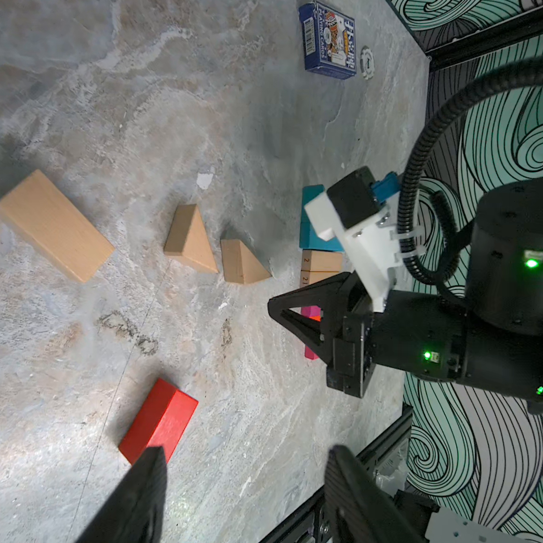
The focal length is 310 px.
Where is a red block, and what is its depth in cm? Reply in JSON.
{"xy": [167, 408], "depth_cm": 24.3}
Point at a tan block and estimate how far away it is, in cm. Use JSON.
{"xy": [245, 271], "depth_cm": 29.6}
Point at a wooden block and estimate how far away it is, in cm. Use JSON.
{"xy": [34, 207], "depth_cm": 17.2}
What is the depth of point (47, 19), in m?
0.192
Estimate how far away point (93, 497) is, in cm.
23.7
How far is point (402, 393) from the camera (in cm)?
68.8
